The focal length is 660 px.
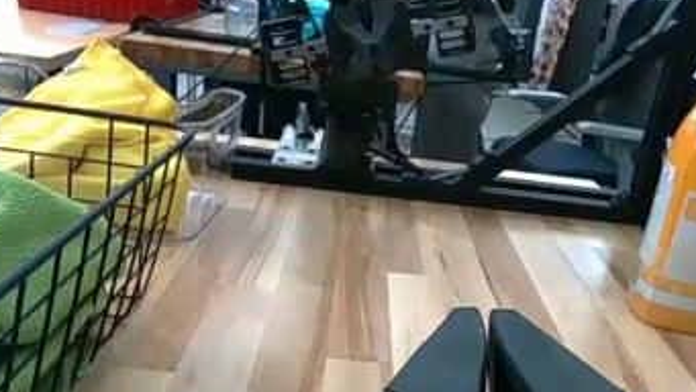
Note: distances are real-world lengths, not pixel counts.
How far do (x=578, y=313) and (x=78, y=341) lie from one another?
37.2 cm

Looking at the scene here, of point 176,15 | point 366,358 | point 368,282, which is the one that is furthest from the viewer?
point 176,15

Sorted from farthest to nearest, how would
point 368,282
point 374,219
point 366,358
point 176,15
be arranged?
point 176,15
point 374,219
point 368,282
point 366,358

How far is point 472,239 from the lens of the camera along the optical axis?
66.6cm

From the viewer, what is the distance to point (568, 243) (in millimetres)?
678

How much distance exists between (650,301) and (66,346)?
426mm

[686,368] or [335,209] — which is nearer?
[686,368]

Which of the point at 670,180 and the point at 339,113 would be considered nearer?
the point at 670,180

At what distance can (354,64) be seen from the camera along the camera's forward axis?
55.6 centimetres

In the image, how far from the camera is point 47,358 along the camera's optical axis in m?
0.345

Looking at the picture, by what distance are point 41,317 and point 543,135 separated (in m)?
0.577

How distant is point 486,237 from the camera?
0.670 m

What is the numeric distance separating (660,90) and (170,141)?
0.531 m

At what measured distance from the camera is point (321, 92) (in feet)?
2.425

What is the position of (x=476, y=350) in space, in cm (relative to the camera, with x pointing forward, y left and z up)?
(8.5, -1.7, -2.0)

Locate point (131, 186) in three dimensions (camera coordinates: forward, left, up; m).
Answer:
(0.351, 0.108, 0.004)

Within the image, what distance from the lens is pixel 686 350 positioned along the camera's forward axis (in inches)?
19.09

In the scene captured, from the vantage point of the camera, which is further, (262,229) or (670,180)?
(262,229)

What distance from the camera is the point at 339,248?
2.009 ft

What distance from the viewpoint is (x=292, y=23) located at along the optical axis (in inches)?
23.33

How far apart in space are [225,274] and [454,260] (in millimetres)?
207

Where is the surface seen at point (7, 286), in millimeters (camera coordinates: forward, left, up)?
(239, 115, -31)

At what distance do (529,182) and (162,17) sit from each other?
1612 mm
